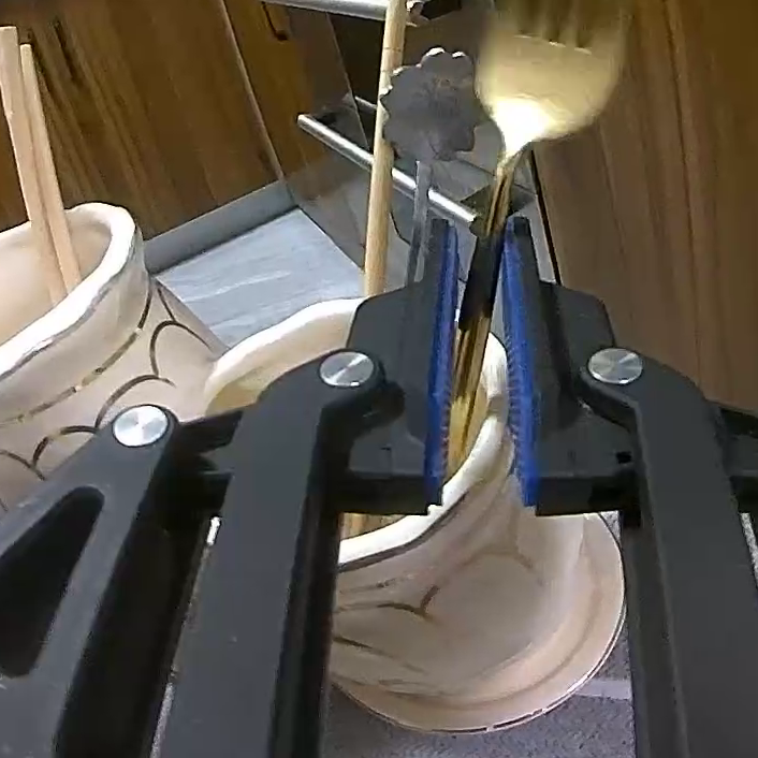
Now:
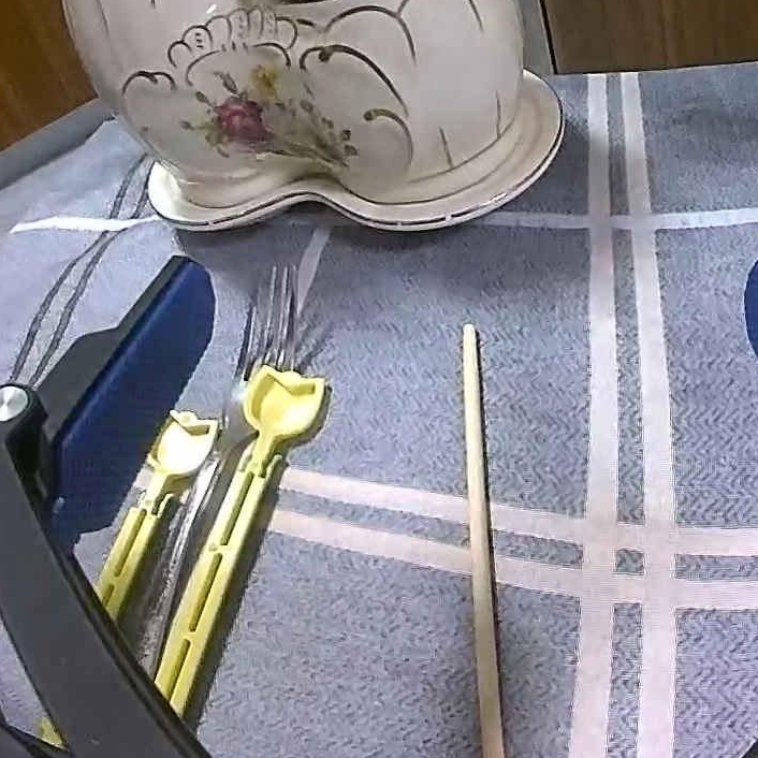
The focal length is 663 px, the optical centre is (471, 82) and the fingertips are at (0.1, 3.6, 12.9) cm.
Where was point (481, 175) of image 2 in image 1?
[529, 681]
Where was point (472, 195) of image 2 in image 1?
[519, 704]
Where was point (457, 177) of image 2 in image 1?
[497, 685]
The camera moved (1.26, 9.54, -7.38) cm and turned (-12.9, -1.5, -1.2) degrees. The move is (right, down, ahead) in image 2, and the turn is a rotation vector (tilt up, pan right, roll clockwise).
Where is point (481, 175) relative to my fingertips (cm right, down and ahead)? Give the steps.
In image 1: (529, 681)
Lens distortion: too large to triangulate
Depth by eye ≈ 22.9 cm
Right of the camera = (x − centre x) × depth / focal length = (481 − 471) × 22.9 / 663 = 0.3 cm
Down from the camera = (y − centre y) × depth / focal length = (175 − 82) × 22.9 / 663 = 3.2 cm
From the fingertips = (right, down, depth) − fingertips = (0.3, 3.2, 22.9) − (0.1, 3.6, 12.9) = (0.2, -0.4, 10.0) cm
Between the fingers? no
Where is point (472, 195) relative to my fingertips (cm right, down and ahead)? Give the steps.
In image 1: (519, 704)
Lens distortion: too large to triangulate
Depth by eye ≈ 22.5 cm
Right of the camera = (x − centre x) × depth / focal length = (472 − 471) × 22.5 / 663 = 0.0 cm
Down from the camera = (y − centre y) × depth / focal length = (195 − 82) × 22.5 / 663 = 3.8 cm
From the fingertips = (right, down, depth) − fingertips = (0.0, 3.8, 22.5) − (0.1, 3.6, 12.9) = (-0.1, 0.2, 9.6) cm
Between the fingers? no
